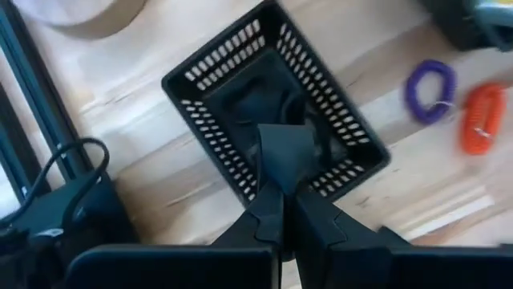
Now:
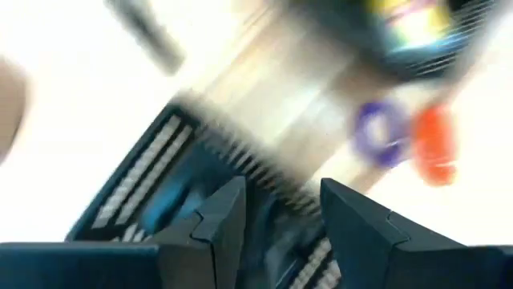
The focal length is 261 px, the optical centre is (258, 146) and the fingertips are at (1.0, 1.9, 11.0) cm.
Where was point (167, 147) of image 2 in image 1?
[253, 40]
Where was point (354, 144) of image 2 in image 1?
[404, 94]
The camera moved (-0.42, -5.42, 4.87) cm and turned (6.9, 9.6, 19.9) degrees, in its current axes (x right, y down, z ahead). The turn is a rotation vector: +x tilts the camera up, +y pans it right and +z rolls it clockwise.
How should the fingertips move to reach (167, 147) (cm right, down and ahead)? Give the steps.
Match in image 1: (253, 40)
Lens distortion: small
With the camera's turn undone = (253, 40) rotated by (-6.9, -9.6, -19.9) degrees = (180, 87)
Shift in y = 87 - 147 = -60 px
Pixels from centre = 87 - 146 = -59 px
Depth = (focal length * move down - pixels from centre * move ahead) / shift = (261 * (-5.42) - (-59) * 4.87) / (-60) = (-1414.62 - (-287.33)) / (-60) = -1127.29 / (-60) = 18.8 cm
Right of the camera = (x - centre x) * depth / focal length = (167 - 258) * 18.8 / 261 = -6.6 cm
Down from the camera = (y - centre y) * depth / focal length = (147 - 146) * 18.8 / 261 = 0.1 cm
From the fingertips = (right, down, depth) - fingertips = (-6.6, 0.1, 18.8) - (1.0, 1.9, 11.0) = (-7.6, -1.8, 7.8) cm
Would the fingertips close on that exact spot? no
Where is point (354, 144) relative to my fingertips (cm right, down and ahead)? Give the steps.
Match in image 1: (404, 94)
Lens distortion: small
With the camera's turn undone = (404, 94) rotated by (-6.9, -9.6, -19.9) degrees = (331, 93)
Shift in y = 93 - 144 = -51 px
Pixels from centre = 93 - 146 = -53 px
Depth = (focal length * move down - pixels from centre * move ahead) / shift = (261 * (-5.42) - (-53) * 4.87) / (-51) = (-1414.62 - (-258.11)) / (-51) = -1156.51 / (-51) = 22.7 cm
Right of the camera = (x - centre x) * depth / focal length = (354 - 258) * 22.7 / 261 = 8.3 cm
Down from the camera = (y - centre y) * depth / focal length = (144 - 146) * 22.7 / 261 = -0.2 cm
From the fingertips = (right, down, depth) - fingertips = (8.3, -0.2, 22.7) - (1.0, 1.9, 11.0) = (7.3, -2.1, 11.7) cm
Would the fingertips close on that exact spot? no
